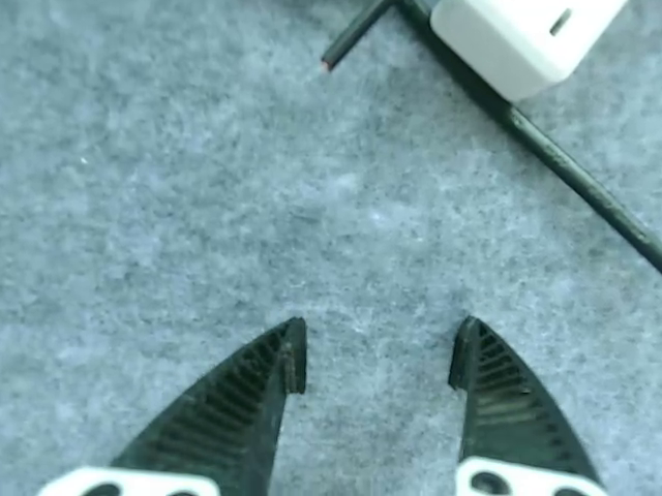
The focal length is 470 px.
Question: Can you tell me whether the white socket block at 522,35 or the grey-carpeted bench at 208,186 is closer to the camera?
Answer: The white socket block.

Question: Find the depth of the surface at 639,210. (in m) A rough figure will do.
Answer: 0.15 metres.

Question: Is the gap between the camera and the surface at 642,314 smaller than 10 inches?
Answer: Yes.

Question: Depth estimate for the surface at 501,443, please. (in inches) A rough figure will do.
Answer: 3 inches.

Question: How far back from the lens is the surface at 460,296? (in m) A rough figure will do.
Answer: 0.15 metres.

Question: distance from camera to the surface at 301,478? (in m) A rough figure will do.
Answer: 0.15 metres.

